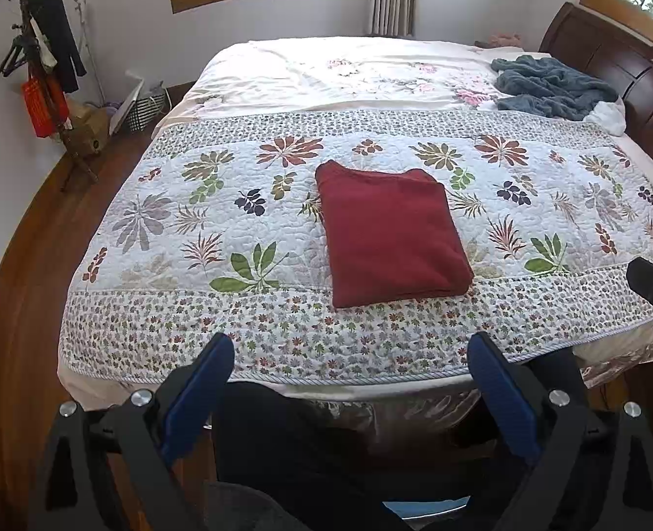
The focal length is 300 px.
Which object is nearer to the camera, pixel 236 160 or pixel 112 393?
pixel 112 393

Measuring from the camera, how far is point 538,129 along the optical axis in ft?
2.41

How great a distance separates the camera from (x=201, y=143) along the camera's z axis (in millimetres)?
742

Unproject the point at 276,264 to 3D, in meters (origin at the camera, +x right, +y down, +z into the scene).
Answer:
(-0.081, -0.001, 0.488)

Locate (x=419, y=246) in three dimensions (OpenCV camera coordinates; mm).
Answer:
(151, -31, 474)

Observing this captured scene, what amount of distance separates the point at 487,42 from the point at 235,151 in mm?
2117

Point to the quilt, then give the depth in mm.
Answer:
[203,321], 434 mm

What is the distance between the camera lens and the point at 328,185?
1.842 feet

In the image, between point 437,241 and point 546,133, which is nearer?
point 437,241

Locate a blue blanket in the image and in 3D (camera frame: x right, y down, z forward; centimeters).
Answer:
(551, 87), at (92.3, -74.3, 81.9)

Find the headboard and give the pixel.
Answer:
[643,82]

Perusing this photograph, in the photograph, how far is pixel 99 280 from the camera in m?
0.47

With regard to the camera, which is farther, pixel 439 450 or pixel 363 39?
pixel 363 39

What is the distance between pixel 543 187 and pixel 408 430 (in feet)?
2.21

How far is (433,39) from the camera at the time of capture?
1570 millimetres

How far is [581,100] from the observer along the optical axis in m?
0.76

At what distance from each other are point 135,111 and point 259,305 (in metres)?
2.16

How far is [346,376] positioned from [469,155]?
62.6cm

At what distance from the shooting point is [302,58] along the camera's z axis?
3.614 ft

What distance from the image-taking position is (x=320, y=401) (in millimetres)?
381

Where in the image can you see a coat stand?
[41,61]
